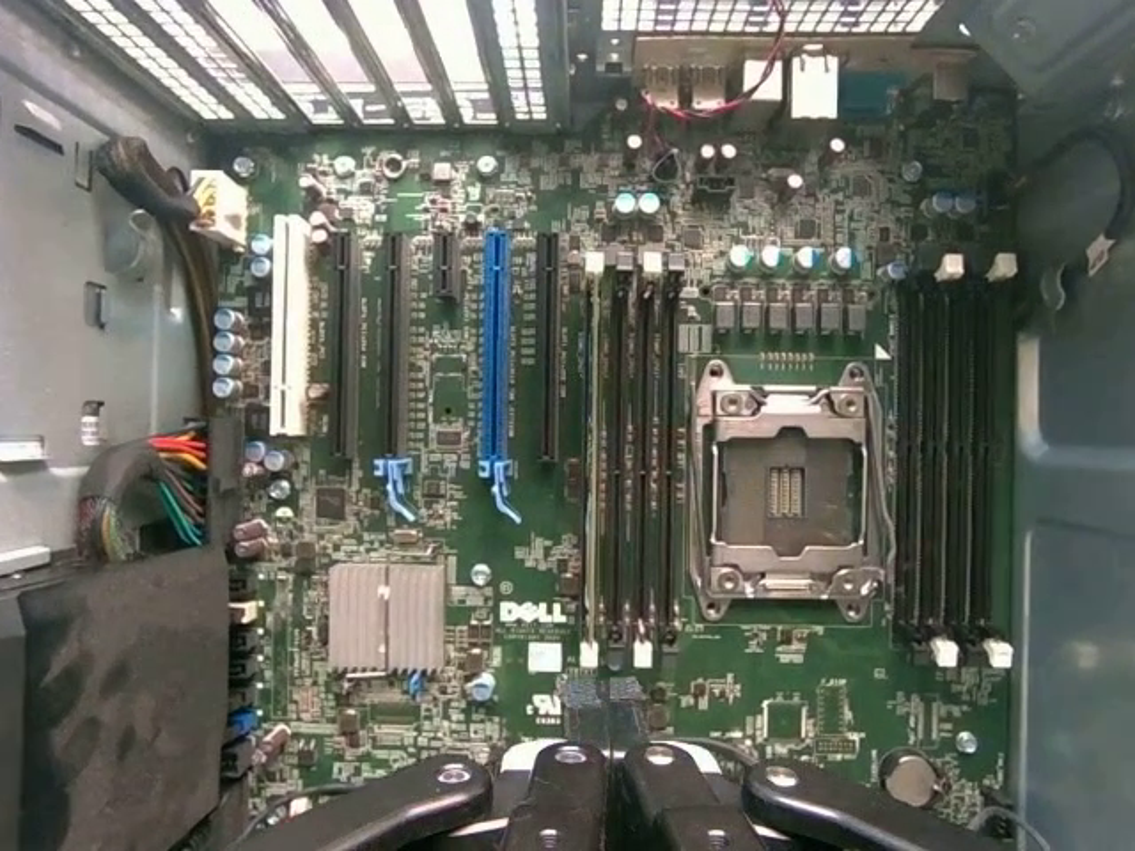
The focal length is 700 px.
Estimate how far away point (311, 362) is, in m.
0.28
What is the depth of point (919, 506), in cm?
27.8
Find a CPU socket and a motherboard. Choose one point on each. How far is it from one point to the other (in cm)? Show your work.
CPU socket: at (777, 504), depth ≈ 27.8 cm
Motherboard: at (628, 412), depth ≈ 27.9 cm
Offset in the image plane ≈ 7.0 cm
Depth offset = 27.9 - 27.8 = 0.1 cm
Distance = sqrt(offset in the image plane^2 + depth offset^2) = sqrt(7.0^2 + 0.1^2) = 7.0 cm
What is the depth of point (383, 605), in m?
0.28
